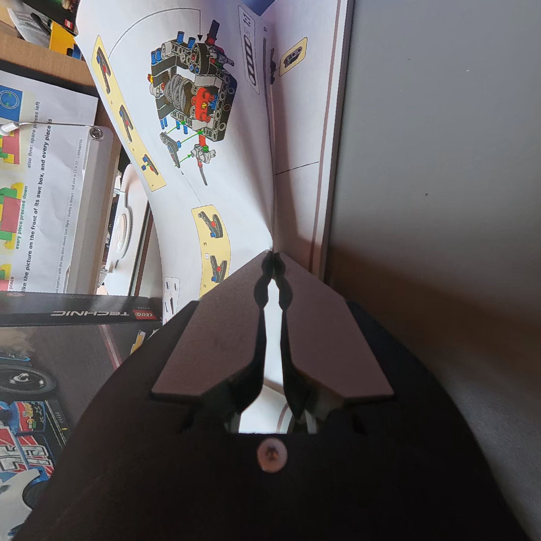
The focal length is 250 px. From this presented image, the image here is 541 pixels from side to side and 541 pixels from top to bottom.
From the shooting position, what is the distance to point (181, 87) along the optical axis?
149 millimetres

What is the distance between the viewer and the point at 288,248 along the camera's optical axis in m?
0.152

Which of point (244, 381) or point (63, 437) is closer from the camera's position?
point (244, 381)

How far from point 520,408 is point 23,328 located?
29.2cm

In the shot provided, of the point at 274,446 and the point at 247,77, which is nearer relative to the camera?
the point at 274,446

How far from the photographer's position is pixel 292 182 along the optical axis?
0.156 meters

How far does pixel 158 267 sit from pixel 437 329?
0.292 meters

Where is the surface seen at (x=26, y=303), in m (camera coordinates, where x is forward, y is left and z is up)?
(0.221, 0.209, -0.029)

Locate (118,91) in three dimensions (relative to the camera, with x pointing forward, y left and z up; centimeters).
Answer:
(17.4, 10.0, 11.8)

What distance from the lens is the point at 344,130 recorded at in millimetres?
138

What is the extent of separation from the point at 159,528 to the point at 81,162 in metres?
0.340

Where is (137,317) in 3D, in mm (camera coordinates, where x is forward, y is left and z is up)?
(257, 134, -49)

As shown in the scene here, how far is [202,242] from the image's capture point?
0.698ft

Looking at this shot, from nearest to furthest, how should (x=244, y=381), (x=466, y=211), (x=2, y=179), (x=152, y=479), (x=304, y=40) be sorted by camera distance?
(x=152, y=479) → (x=244, y=381) → (x=466, y=211) → (x=304, y=40) → (x=2, y=179)

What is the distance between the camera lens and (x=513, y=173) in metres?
0.085

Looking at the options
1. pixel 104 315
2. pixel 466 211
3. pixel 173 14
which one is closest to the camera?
pixel 466 211

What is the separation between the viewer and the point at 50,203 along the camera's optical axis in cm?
27.8

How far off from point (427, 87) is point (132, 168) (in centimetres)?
44.4

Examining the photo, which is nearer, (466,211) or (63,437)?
(466,211)

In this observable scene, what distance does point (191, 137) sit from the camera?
6.11 inches

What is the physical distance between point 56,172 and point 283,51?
0.850 feet

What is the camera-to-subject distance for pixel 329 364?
0.071m

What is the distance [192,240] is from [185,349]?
16.0cm
